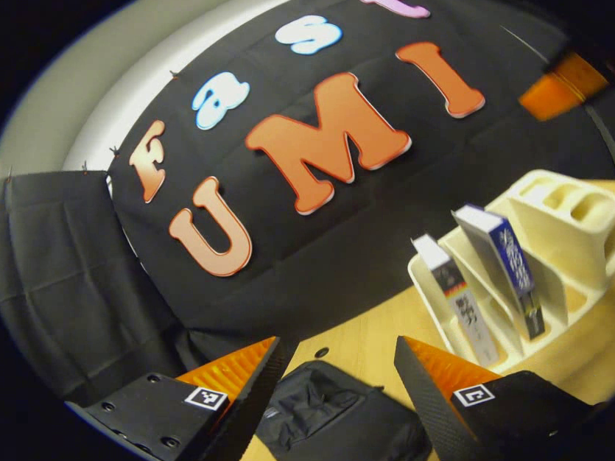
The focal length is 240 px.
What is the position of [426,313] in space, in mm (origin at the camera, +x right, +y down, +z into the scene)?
(298, 241, 508)

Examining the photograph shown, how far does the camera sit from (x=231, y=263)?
0.757 m

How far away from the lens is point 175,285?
33.15 inches

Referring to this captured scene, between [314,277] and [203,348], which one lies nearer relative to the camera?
[314,277]

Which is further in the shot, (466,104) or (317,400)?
(466,104)

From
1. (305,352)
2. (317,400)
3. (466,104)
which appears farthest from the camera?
(305,352)

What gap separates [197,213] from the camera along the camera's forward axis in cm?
73.8

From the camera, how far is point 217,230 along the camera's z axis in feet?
2.429

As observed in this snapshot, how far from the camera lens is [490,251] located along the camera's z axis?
9.55 inches

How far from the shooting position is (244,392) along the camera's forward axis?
0.077 metres

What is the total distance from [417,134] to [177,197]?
79.3 cm

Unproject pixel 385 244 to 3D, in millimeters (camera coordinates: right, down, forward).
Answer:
(222, 47, 644)

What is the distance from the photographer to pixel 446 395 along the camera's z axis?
6.2 cm

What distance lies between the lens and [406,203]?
59.5 centimetres

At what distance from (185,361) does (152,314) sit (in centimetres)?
27.4

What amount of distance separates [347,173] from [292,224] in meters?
0.224

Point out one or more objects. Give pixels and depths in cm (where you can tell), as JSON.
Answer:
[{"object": "black schoolbag", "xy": [342, 428]}, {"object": "blue-spined book", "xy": [504, 258], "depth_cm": 21.4}, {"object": "white-spined book", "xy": [459, 299], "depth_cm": 23.4}]

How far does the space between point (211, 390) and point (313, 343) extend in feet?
2.548
